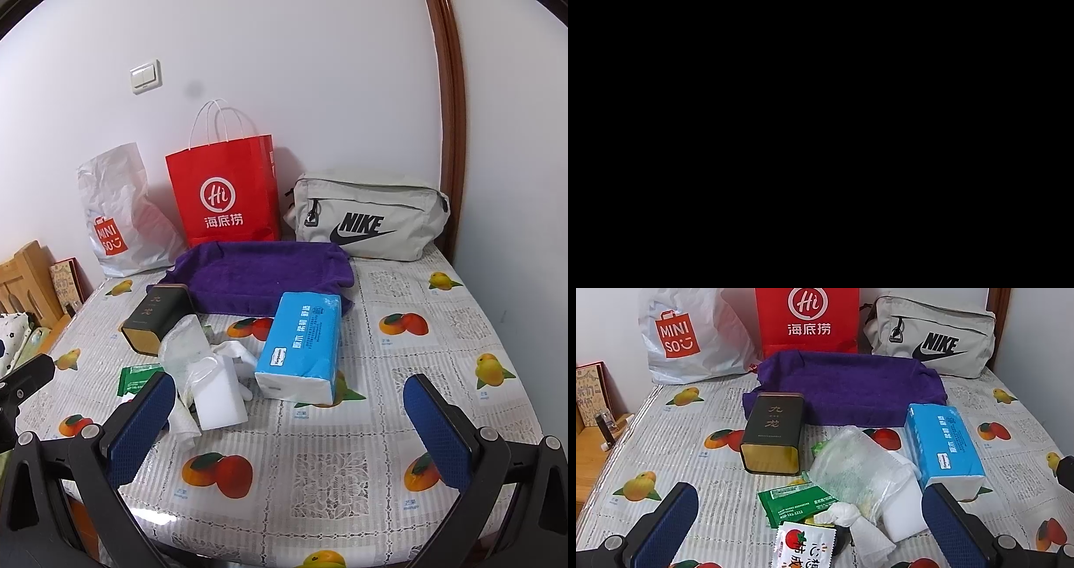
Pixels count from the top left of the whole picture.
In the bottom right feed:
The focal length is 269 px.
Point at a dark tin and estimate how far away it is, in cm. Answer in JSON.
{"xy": [774, 433], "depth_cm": 35.3}
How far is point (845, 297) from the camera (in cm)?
54.0
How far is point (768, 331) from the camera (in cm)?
59.1
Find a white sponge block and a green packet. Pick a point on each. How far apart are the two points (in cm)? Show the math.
White sponge block: at (905, 509), depth ≈ 26.8 cm
Green packet: at (795, 504), depth ≈ 29.6 cm
Offset across the image ≈ 12.1 cm
Depth offset = 29.6 - 26.8 = 2.8 cm
Straight-line distance = sqrt(offset across the image^2 + depth offset^2) = sqrt(12.1^2 + 2.8^2) = 12.4 cm
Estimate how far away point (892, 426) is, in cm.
45.2
